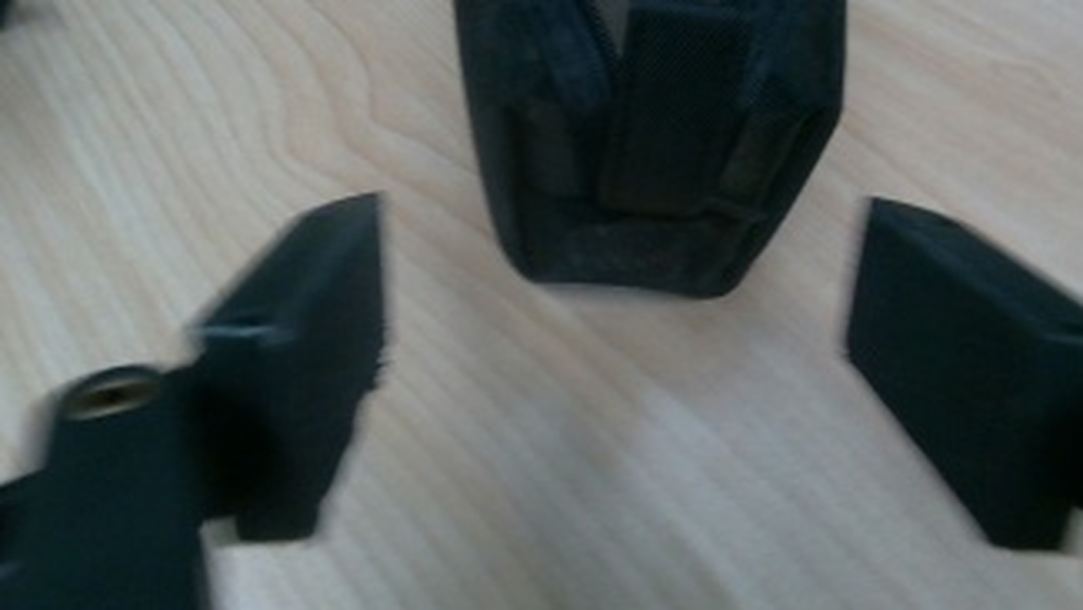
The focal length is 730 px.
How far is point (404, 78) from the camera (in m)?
0.22
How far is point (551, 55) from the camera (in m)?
0.13
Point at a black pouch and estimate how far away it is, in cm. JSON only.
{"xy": [651, 138], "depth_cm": 12.2}
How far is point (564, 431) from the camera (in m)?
0.15
